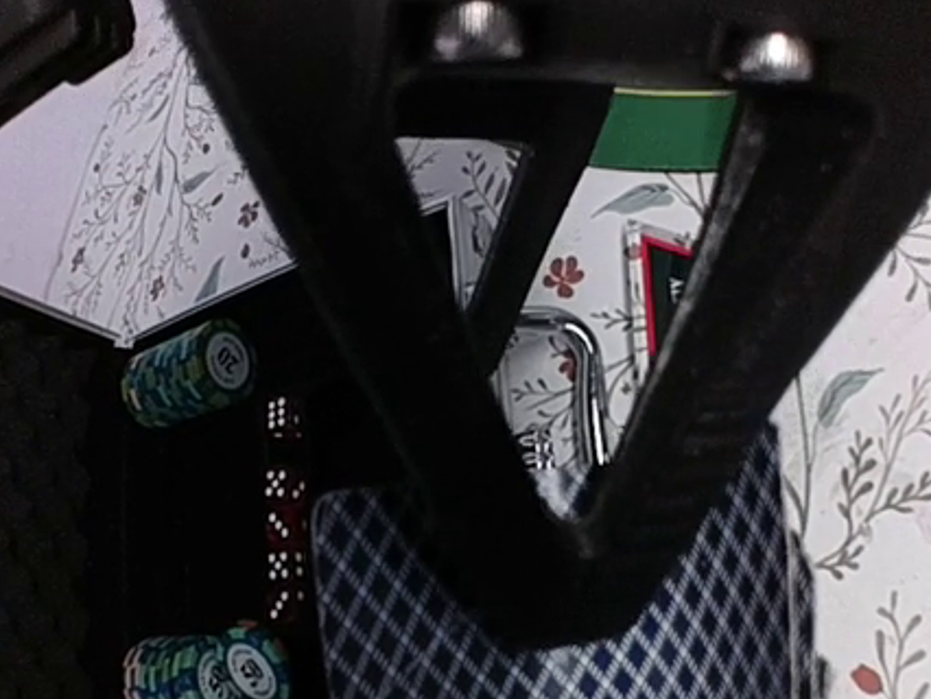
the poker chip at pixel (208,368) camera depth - 30 cm
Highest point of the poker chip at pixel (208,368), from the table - 4 cm
